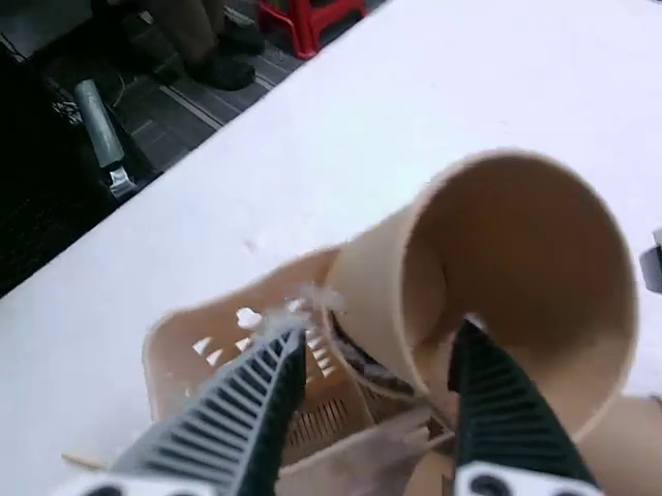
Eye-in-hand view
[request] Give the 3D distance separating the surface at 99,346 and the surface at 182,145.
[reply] Around 106.1 cm
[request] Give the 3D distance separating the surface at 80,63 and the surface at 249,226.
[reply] Around 144.2 cm
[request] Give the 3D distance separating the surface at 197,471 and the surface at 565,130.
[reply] Around 35.4 cm
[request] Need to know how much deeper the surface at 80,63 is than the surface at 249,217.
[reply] Around 113.1 cm
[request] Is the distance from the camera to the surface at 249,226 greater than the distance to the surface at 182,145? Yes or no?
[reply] No
